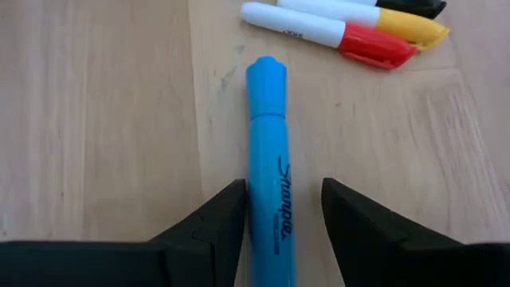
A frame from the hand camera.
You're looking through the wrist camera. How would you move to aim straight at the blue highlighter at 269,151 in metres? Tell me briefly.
Just 0.006 metres left and 0.021 metres up.
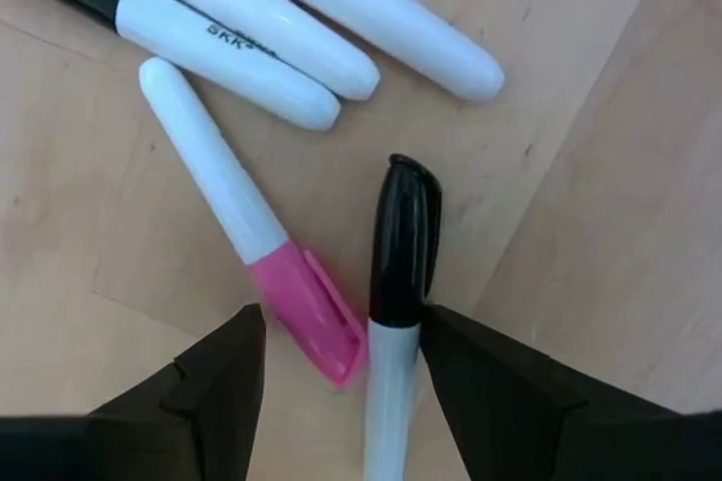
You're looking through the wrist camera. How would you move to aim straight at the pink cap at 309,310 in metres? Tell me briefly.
Just 0.008 metres left and 0.006 metres up.
